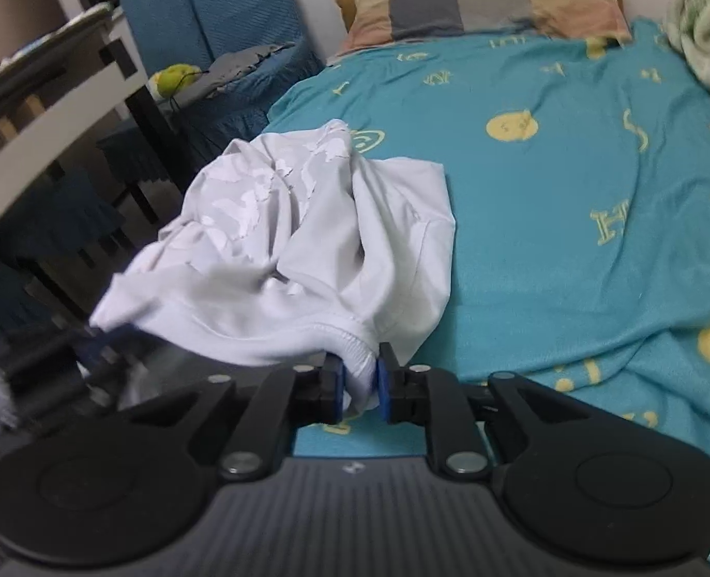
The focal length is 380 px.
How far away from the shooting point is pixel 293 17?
40.79 inches

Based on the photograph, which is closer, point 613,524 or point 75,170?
point 613,524

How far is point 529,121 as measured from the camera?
1.285ft

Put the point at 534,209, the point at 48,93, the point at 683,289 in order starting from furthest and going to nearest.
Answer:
1. the point at 48,93
2. the point at 534,209
3. the point at 683,289

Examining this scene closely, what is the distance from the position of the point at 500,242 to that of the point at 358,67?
55.1 cm

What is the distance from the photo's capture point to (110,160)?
1.182 meters

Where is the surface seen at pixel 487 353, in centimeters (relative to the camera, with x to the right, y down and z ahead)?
(8.3, 4.1, 22.9)

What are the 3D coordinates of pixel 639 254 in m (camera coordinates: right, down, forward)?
(0.226, -0.023, 0.243)

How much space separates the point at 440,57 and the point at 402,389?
0.679 metres

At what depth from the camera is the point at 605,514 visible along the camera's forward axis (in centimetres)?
4.1

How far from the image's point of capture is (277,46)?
3.293 feet

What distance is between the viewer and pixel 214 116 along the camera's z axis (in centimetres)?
95.4

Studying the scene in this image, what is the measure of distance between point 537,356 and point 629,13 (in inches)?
42.27

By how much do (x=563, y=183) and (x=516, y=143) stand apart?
8.3 cm

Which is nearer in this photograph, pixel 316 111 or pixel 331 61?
pixel 316 111

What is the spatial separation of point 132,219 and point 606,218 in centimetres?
174.3

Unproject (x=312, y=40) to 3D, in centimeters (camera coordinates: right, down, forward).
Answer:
(-14.9, -85.5, 112.9)

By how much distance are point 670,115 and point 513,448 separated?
0.536 meters

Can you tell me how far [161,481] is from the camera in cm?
5.0

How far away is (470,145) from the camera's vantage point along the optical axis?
1.276ft

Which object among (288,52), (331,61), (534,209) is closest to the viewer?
(534,209)

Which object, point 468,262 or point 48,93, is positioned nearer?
point 468,262

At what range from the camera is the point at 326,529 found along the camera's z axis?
4.5cm
